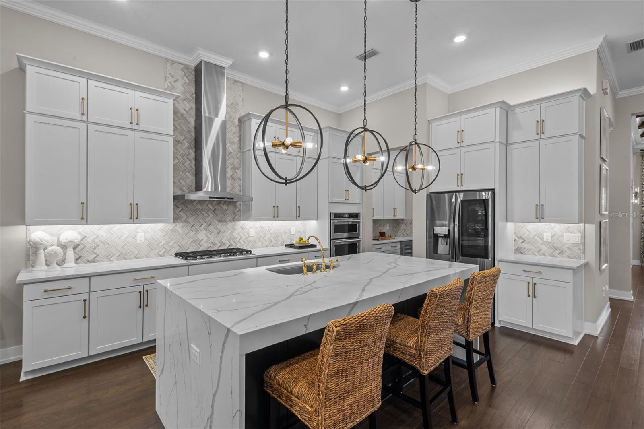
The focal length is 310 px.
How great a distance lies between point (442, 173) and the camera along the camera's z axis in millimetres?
4680

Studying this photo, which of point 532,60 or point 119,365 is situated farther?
point 532,60

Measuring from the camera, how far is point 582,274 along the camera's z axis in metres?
3.70

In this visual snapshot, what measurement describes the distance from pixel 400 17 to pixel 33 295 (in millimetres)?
4457

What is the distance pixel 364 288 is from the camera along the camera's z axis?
2115 mm

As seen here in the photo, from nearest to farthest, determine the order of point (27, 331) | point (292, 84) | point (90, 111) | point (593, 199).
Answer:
point (27, 331), point (90, 111), point (593, 199), point (292, 84)

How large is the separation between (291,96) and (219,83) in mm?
1456

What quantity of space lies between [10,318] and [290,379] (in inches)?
130

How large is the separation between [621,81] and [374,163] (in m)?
4.09

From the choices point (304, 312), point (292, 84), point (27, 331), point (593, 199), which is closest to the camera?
point (304, 312)

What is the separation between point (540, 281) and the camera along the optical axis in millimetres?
3744

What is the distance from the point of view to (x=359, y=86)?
5180 millimetres

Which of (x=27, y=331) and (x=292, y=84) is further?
(x=292, y=84)

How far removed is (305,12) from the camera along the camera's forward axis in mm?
3264

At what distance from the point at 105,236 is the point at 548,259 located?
544cm

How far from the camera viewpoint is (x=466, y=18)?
3.38 m

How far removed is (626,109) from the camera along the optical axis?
201 inches

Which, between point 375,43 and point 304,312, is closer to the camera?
point 304,312

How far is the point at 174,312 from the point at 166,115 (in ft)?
8.90

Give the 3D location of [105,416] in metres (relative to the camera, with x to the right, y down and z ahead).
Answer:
(-1.58, 1.48, 2.27)

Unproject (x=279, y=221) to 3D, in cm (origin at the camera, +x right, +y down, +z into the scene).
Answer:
(-69, 11, 505)

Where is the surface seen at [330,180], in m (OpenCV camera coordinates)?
(0.14, -0.56, 5.20)

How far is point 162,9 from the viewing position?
323 centimetres
